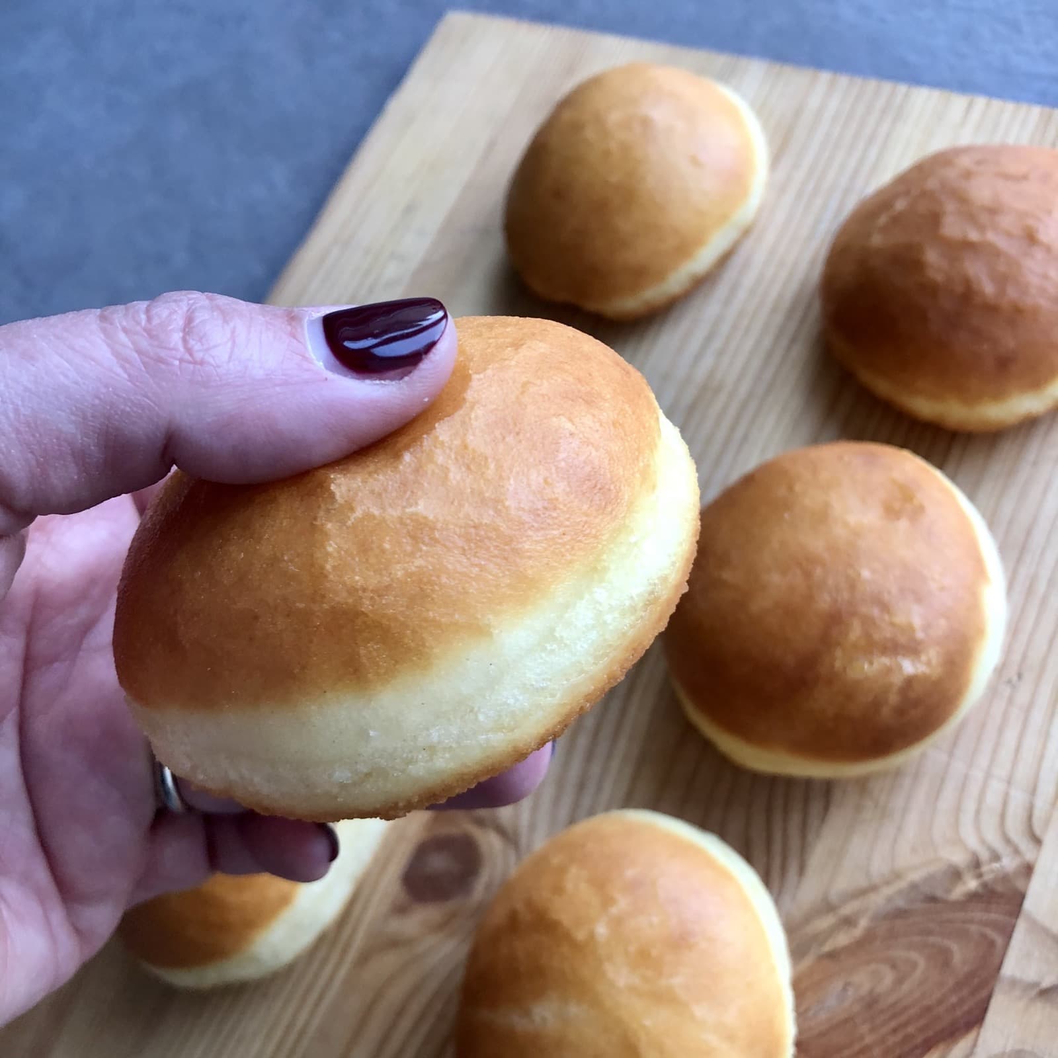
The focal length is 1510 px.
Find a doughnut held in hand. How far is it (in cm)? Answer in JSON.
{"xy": [415, 588], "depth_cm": 18.2}
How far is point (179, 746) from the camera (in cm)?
19.4
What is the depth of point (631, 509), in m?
0.193
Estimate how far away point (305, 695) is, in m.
0.183
